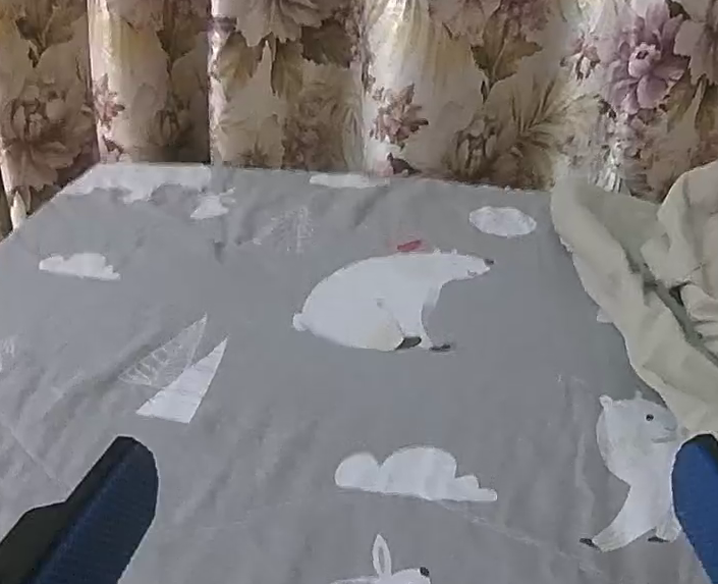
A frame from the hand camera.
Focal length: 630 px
Which is farther out, the point at [6, 493] or the point at [349, 151]? Answer: the point at [349, 151]
What's the range from the camera to the point at [84, 116]? Answer: 714 millimetres
Distance to the point at [671, 168] exceeds distance to the point at [332, 580] by how much? Answer: 389 millimetres
